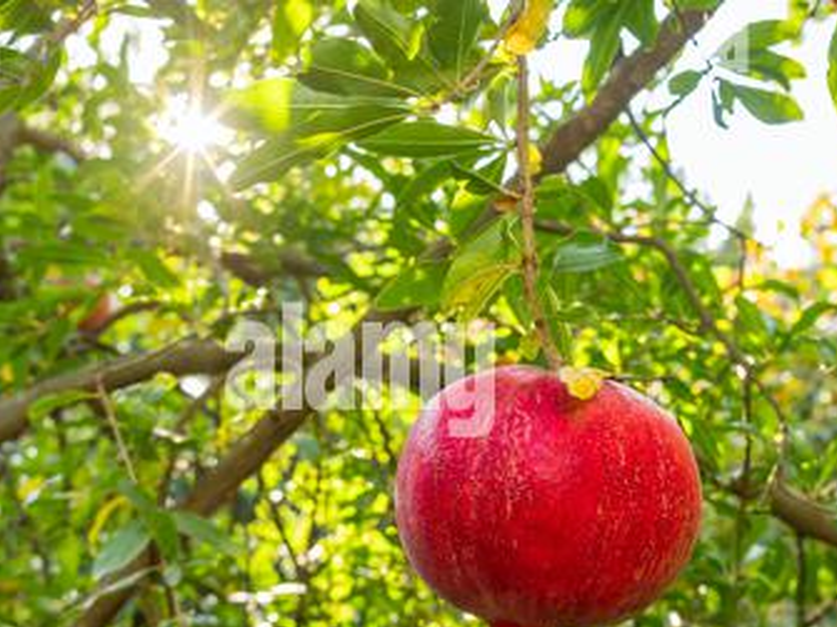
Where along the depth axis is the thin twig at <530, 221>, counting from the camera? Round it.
0.51 metres

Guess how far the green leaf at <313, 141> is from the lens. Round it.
0.53 metres

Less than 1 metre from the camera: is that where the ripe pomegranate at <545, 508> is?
yep

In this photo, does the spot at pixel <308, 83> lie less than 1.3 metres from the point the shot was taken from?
yep

